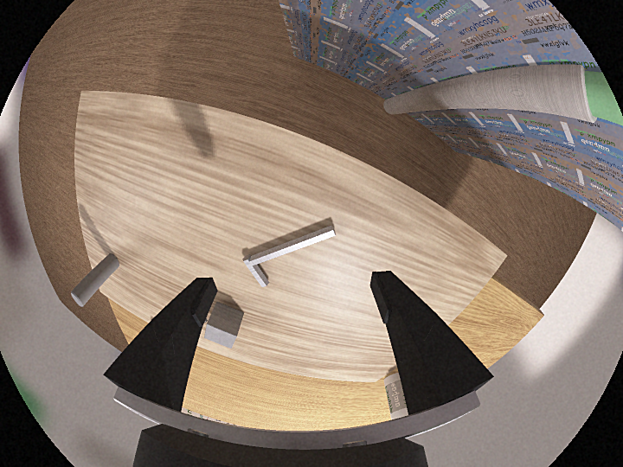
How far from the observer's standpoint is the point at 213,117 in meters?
0.112

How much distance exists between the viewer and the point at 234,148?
12.3cm

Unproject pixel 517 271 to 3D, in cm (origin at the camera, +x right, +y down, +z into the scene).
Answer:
(211.9, 38.7, 134.4)

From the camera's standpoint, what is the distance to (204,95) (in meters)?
0.780

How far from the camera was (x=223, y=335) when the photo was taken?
0.559ft

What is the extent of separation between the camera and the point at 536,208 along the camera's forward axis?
3.357ft

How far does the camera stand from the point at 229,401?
0.397 meters

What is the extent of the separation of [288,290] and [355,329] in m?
0.094

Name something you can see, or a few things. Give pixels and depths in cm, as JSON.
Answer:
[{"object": "block", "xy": [223, 324], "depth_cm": 17.2}, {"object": "hex key", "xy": [284, 249], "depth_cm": 15.0}, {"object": "cylinder", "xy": [94, 279], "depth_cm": 13.0}]

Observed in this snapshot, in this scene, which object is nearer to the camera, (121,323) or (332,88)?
(121,323)

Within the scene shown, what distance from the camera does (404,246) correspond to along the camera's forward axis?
0.158 meters

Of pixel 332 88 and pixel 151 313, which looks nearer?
pixel 151 313

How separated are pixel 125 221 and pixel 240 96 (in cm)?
93.0

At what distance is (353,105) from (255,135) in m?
0.918

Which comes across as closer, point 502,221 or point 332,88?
point 332,88

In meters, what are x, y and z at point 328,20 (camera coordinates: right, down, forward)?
(0.043, -0.549, 0.328)

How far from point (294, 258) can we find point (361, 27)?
55.7 cm

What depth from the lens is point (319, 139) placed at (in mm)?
911
